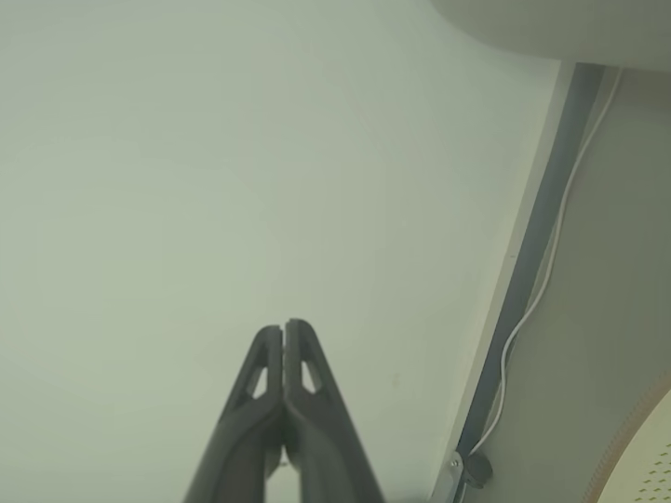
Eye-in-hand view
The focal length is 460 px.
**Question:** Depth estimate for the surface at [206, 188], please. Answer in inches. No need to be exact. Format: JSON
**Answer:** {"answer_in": 26}

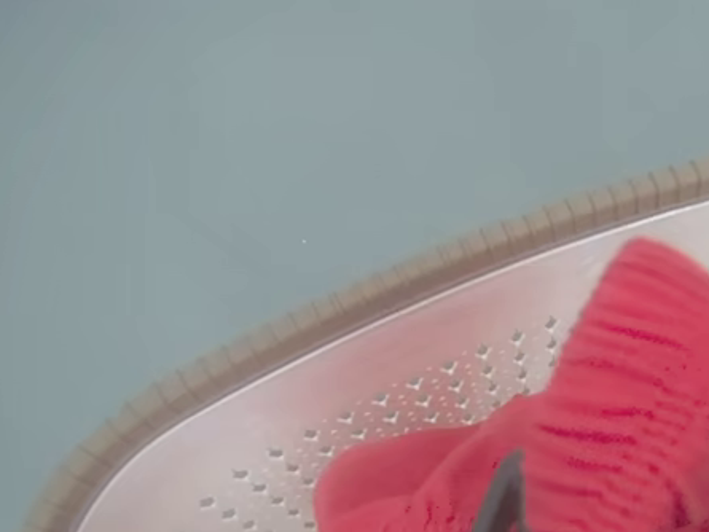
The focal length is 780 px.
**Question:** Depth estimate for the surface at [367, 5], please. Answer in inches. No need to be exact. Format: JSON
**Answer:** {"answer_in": 19}

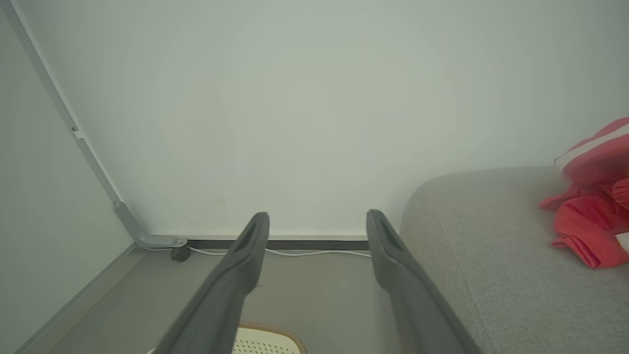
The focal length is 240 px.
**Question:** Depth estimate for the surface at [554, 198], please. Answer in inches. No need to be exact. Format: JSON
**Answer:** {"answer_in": 12}

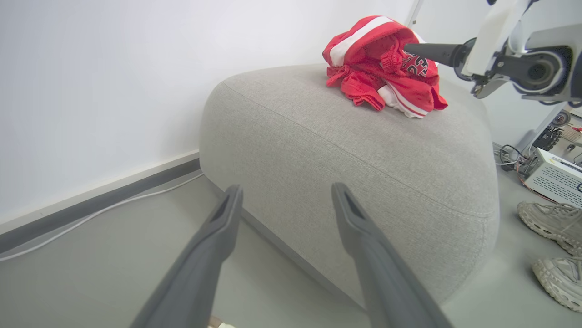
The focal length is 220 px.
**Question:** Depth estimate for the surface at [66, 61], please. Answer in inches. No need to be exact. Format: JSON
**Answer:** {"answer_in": 14}

